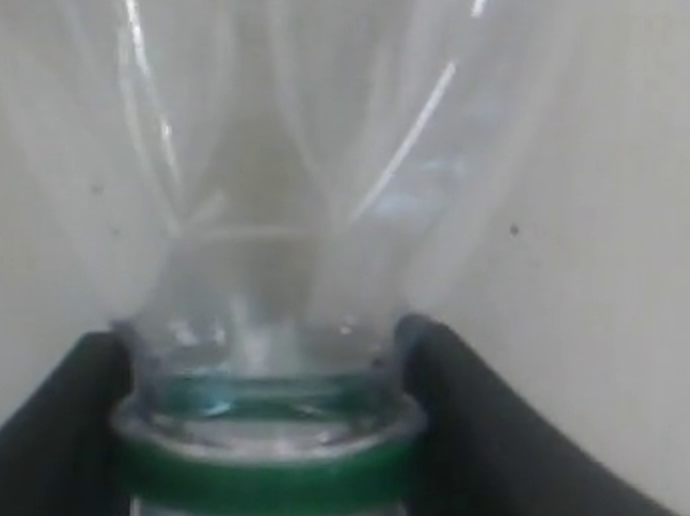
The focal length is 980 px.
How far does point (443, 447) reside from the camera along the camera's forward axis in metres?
0.101

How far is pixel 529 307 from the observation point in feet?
0.432

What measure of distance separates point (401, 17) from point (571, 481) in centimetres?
6.8

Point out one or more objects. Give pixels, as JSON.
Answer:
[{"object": "green ring", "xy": [219, 481]}]

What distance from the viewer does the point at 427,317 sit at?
0.133m

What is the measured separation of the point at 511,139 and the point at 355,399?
4.3cm

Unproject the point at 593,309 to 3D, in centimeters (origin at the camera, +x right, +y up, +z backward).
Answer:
(3.2, -0.7, -13.2)

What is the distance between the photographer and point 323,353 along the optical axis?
11.9 centimetres

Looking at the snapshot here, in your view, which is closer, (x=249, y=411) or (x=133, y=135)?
(x=249, y=411)

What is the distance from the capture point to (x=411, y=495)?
11.3cm

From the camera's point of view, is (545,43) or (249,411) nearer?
(249,411)

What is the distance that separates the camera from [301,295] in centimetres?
12.7

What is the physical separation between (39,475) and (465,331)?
0.207 ft

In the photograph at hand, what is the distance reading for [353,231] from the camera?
0.131 meters

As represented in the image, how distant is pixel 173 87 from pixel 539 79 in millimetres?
48

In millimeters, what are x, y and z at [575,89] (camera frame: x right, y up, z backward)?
(29, 22, -129)

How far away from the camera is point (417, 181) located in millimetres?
132
